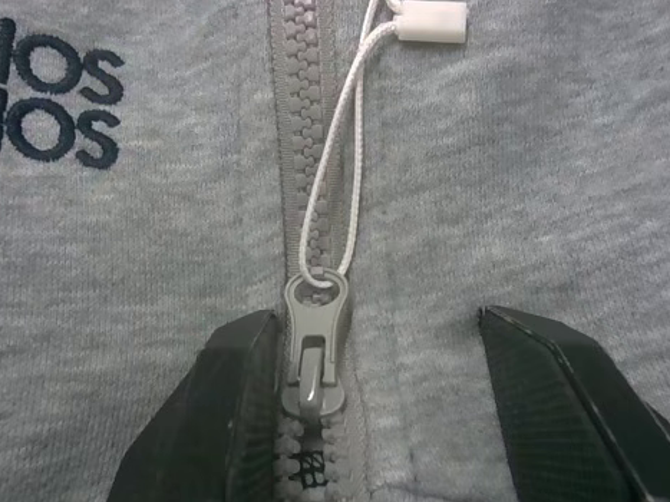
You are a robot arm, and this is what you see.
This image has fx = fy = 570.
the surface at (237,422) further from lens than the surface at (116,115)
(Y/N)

N.

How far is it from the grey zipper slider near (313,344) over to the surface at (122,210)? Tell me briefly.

4.5 centimeters or so.

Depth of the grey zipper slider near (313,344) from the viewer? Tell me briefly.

10.2 centimeters, roughly.

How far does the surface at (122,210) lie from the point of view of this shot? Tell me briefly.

About 10.8 centimeters.

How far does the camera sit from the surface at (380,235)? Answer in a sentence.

Its depth is about 11.4 centimeters.

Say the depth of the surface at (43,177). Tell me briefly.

About 10.7 centimeters.

